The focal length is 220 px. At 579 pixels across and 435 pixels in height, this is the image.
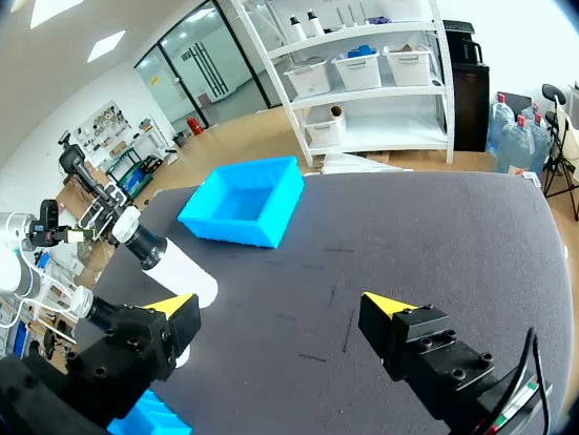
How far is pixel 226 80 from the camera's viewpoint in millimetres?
3242

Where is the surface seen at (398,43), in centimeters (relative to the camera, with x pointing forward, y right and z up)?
(108.6, 78.7, 125.9)

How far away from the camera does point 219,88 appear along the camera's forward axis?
3414 mm

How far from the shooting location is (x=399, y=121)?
1.502 metres

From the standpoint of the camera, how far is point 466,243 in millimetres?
248

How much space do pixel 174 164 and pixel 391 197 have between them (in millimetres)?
3888

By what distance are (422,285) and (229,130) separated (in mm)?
3759

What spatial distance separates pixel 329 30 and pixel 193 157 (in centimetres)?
285.1

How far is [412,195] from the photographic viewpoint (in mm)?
341

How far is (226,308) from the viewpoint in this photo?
0.329m

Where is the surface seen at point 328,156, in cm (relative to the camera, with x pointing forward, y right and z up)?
(162.2, 29.3, 46.5)

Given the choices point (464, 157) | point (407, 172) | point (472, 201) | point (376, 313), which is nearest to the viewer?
point (376, 313)

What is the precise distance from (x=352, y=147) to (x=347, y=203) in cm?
127.8

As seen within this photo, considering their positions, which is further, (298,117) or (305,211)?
(298,117)

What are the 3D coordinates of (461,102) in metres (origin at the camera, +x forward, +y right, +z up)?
(0.963, 1.110, 0.747)

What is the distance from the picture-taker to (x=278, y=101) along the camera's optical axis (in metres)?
3.354

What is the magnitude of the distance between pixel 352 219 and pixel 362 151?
1.411m

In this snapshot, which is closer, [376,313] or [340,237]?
[376,313]

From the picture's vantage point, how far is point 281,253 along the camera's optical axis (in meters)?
0.366

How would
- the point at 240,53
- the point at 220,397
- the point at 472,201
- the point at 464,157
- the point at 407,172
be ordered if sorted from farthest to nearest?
the point at 240,53, the point at 464,157, the point at 407,172, the point at 472,201, the point at 220,397

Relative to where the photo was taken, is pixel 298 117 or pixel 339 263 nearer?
pixel 339 263

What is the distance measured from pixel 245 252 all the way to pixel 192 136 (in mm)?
4717

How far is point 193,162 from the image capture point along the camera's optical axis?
122.27 inches
